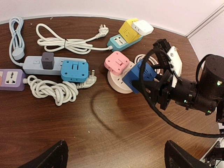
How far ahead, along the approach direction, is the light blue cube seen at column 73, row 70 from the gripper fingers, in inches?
Approximately 7.5 inches.
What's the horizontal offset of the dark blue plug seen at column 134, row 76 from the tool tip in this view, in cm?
Just about 4.3 centimeters right.
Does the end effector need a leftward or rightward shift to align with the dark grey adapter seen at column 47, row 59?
The dark grey adapter seen at column 47, row 59? left.
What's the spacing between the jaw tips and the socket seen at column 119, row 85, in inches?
It's 8.9 inches.
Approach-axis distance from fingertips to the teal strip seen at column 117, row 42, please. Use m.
0.331 meters from the fingertips.
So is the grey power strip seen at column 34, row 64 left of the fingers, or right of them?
Left, no doubt.
